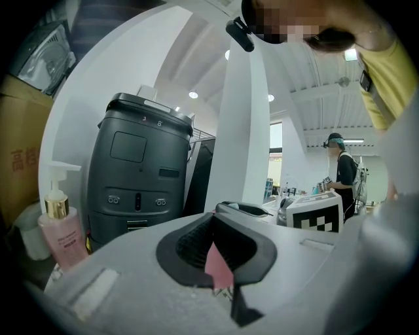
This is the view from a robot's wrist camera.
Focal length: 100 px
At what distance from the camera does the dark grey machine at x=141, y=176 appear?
By my estimate, the dark grey machine at x=141, y=176 is 408 millimetres from the camera.
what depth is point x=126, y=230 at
In this image, the depth of point x=126, y=230 is roughly 345 millimetres.
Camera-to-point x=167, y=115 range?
Relative to the camera, point x=167, y=115 sits at a depth of 434 millimetres.
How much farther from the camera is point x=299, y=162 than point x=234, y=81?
Subtracting the depth of point x=234, y=81 from that of point x=299, y=162 gives 3304 millimetres.
